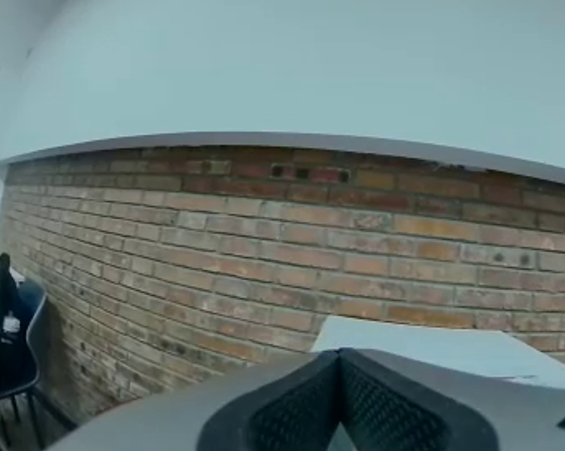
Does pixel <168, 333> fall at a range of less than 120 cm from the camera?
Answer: yes
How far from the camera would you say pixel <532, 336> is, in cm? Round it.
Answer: approximately 44 cm
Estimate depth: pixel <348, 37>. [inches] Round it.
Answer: approximately 23 in
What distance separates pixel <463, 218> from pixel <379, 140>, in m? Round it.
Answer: approximately 0.32 m
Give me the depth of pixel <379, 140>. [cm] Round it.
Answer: approximately 53 cm
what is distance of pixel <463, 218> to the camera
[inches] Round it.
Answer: approximately 22 in
